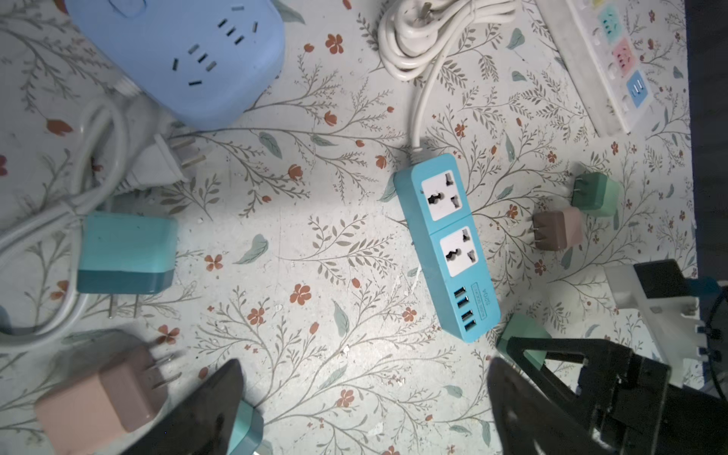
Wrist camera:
In the picture, would the pale blue socket block at pixel (185, 50) be moved right or left to get to the blue power strip at pixel (447, 243)?

right

If the robot picked up the pale blue socket block at pixel (185, 50) and carried it over to the blue power strip at pixel (447, 243), would it move up or down in the image?

down

Quick check: if the gripper pushes 6.7 centimetres straight ahead, do the fingertips go beyond the blue power strip at pixel (447, 243)? Reply YES or NO.

NO

